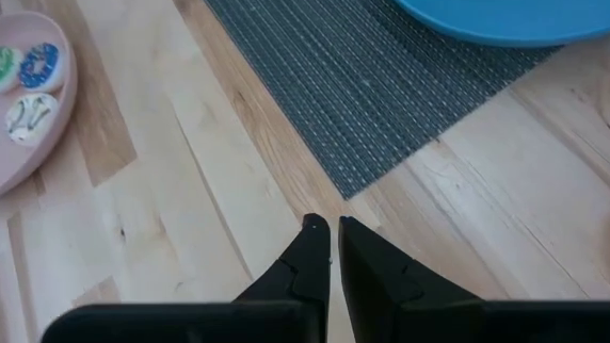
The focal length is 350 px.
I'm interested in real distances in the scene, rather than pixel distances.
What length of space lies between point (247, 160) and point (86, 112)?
165mm

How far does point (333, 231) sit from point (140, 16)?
31.3 centimetres

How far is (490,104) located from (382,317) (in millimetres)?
189

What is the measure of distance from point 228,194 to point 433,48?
0.17 metres

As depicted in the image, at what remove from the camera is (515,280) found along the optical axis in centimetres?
18.3

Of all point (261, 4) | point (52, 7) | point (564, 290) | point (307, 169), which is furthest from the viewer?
point (52, 7)

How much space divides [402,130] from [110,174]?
223 millimetres

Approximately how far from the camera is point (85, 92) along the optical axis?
0.30m

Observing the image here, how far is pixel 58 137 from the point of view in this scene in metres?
0.28

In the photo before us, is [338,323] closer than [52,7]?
Yes

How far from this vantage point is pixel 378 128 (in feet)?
0.74

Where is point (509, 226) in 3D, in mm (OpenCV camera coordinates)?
(112, 30, 191)

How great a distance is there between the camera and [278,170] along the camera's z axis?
235 millimetres

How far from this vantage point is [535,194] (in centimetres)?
19.2

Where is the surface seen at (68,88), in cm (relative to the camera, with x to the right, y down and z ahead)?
(-19.7, -6.9, 28.1)

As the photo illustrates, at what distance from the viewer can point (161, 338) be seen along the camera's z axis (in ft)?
0.12

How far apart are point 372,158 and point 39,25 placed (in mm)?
330

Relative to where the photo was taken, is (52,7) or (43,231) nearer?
(43,231)

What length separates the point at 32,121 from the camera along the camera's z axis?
0.28m

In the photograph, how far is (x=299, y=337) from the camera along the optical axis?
0.118ft

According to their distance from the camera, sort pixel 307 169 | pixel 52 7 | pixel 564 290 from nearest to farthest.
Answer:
pixel 564 290 < pixel 307 169 < pixel 52 7

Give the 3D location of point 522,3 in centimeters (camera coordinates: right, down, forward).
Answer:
(13.4, -10.4, 21.4)
